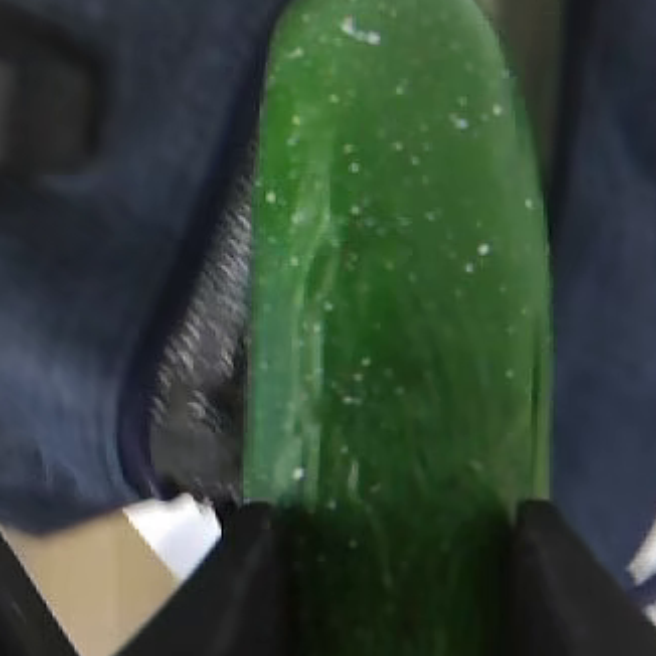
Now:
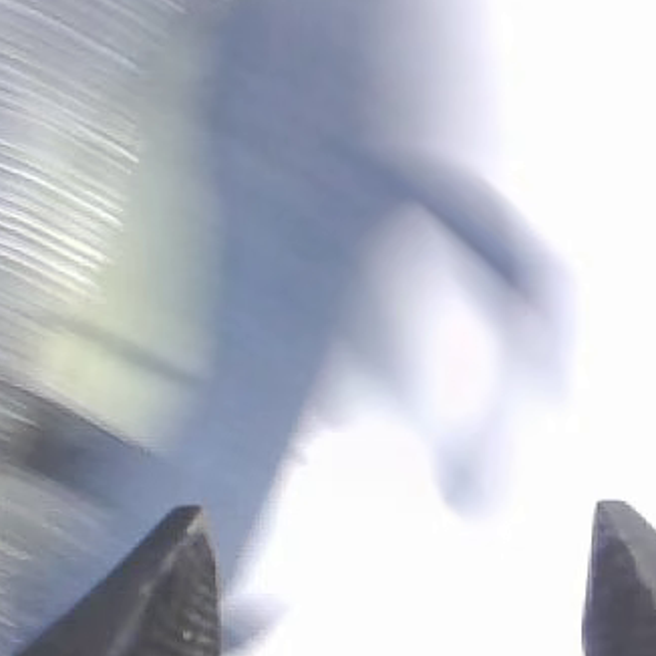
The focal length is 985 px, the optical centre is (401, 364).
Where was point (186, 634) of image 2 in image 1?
on the gripper
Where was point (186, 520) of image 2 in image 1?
on the gripper
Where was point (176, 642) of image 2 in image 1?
on the gripper
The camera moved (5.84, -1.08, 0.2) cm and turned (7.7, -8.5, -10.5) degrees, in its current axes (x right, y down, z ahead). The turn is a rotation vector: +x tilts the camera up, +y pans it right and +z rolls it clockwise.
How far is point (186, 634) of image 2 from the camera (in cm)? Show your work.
In image 1: it moves with the camera, so can't triangulate
Depth ≈ 10.4 cm
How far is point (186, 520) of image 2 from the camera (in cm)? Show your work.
In image 1: it moves with the camera, so can't triangulate
Depth ≈ 11.2 cm
